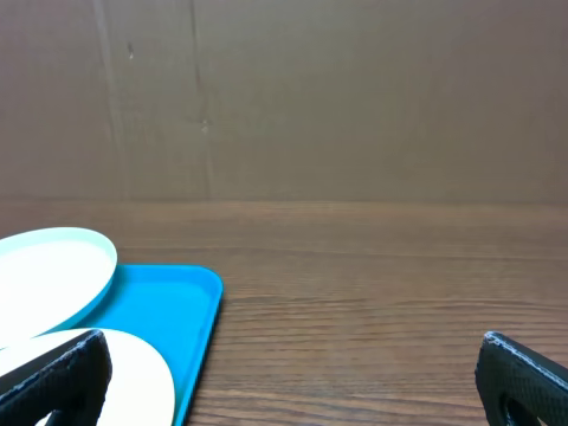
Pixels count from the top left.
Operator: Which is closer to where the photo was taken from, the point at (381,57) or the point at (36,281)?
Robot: The point at (36,281)
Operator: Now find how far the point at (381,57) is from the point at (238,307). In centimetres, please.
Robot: 39.0 cm
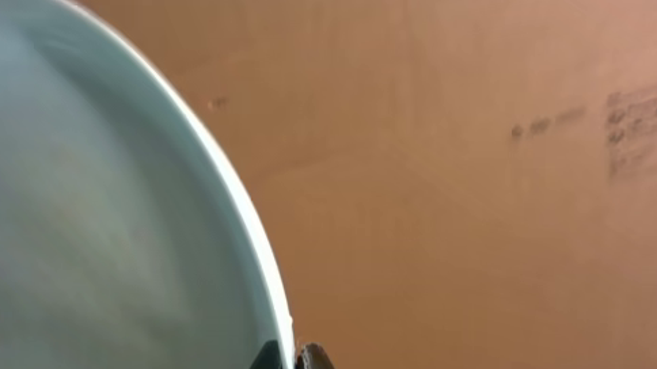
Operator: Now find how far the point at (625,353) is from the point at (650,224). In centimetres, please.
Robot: 13.7 cm
